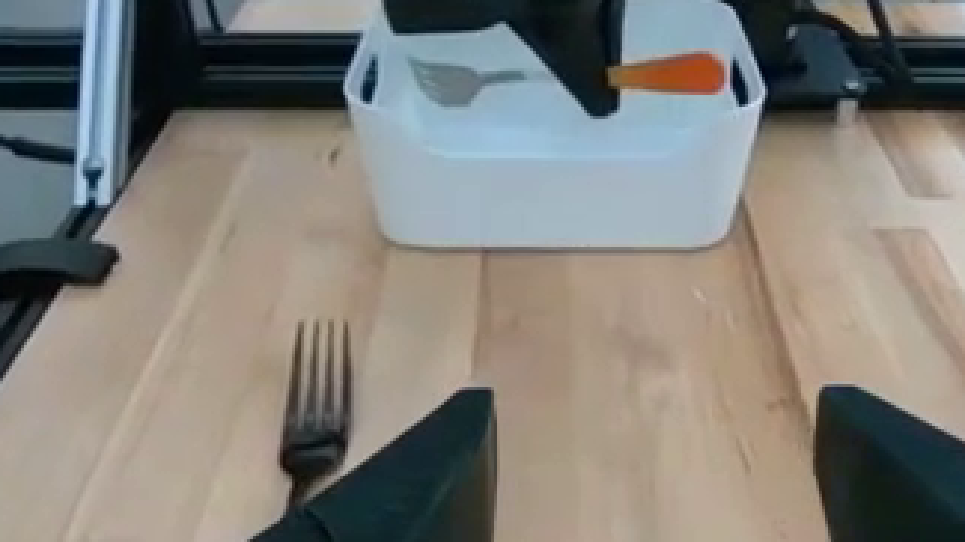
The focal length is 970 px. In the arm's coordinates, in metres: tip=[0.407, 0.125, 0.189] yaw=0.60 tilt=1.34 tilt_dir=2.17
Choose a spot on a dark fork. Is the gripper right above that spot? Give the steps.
Dark fork: at (323, 397)
Going straight down, the gripper lands: below the image
Error right in the image ≈ -0.111 m
Error up in the image ≈ 0.211 m
Image right, in the arm's axes = (cos(yaw), sin(yaw)) = (cos(0.60), sin(0.60)) = (0.825, 0.565)
Image up, in the arm's axes = (-sin(yaw), cos(yaw)) = (-0.565, 0.825)
Move = error right × image right + error up × image up = -0.111 × (0.825, 0.565) + 0.211 × (-0.565, 0.825) = (-0.211, 0.111) m
Target = tip + move = (0.407, 0.125) + (-0.211, 0.111) = (0.196, 0.236) m
Distance to move = √((-0.211)² + 0.111²) = 0.238 m
Lined up (within 0.02 m)? 0.238 ≥ 0.02, so no
